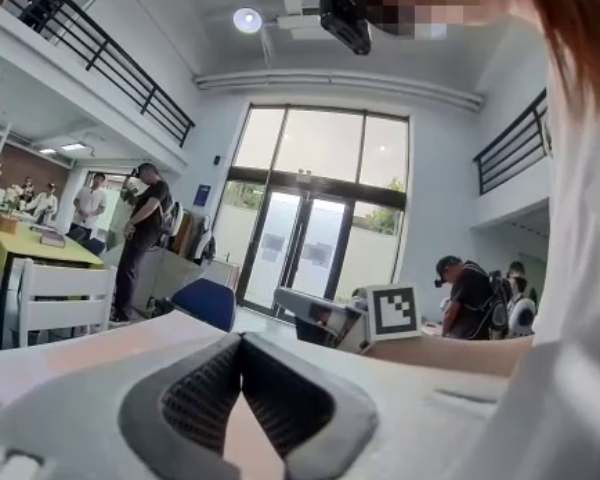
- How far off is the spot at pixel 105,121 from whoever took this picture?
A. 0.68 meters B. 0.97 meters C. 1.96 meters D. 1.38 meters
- C
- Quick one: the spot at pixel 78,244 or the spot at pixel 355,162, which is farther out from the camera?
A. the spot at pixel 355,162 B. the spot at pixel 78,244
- A
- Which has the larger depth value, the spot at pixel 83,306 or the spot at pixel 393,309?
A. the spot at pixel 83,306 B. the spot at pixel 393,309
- A
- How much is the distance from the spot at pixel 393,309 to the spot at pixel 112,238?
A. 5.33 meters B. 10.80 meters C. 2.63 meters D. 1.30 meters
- A
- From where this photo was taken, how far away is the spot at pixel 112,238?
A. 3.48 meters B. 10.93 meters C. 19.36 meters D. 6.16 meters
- A
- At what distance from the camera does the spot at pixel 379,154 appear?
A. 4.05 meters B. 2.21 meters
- A
